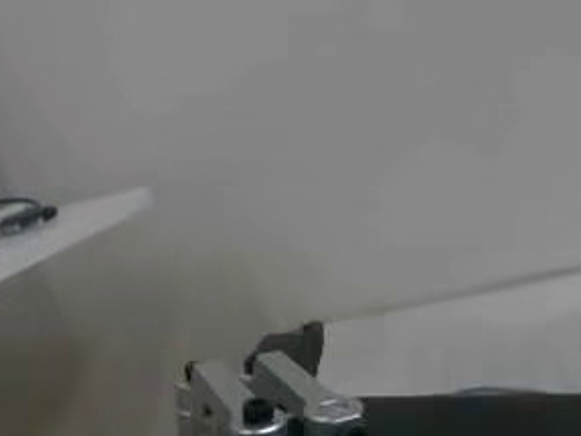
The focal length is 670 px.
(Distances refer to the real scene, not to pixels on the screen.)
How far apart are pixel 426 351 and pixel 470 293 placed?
12.6 centimetres

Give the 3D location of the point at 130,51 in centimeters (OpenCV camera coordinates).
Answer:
(-17.0, -18.3, 76.4)

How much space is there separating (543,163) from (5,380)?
0.722 meters

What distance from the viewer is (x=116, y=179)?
81.3 cm

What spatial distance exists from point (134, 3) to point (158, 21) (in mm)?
33

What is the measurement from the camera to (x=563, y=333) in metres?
0.564

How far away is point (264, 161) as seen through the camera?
2.468 feet

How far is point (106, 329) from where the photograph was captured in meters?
0.873

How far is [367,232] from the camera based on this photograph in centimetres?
73.9

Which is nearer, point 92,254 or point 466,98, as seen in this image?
point 466,98

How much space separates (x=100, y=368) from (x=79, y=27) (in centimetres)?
40.9

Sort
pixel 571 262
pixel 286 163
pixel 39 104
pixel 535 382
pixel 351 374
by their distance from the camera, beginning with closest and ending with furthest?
pixel 535 382, pixel 351 374, pixel 571 262, pixel 286 163, pixel 39 104

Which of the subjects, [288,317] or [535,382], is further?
[288,317]

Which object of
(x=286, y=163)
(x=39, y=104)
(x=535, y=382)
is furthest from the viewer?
(x=39, y=104)

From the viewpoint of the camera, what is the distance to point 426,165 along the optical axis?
698mm

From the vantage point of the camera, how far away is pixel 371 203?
0.729 m

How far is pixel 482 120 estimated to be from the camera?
26.25 inches

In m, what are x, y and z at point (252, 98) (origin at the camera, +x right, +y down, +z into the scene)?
(-0.039, -0.130, 0.736)

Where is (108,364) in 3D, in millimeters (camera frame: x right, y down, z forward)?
(-216, 177, 886)

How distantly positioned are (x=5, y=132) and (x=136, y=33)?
8.12 inches

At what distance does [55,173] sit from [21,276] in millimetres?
142

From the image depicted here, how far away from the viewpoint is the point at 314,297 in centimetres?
78.0

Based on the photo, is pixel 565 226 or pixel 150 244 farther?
pixel 150 244
